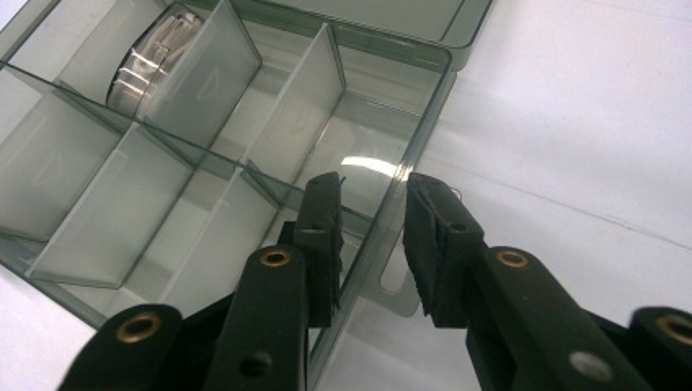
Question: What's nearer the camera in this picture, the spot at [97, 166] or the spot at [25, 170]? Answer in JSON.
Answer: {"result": "spot at [25, 170]"}

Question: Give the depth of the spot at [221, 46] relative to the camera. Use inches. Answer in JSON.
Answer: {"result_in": 5.9}

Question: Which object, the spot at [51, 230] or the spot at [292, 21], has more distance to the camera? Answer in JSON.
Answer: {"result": "spot at [51, 230]"}

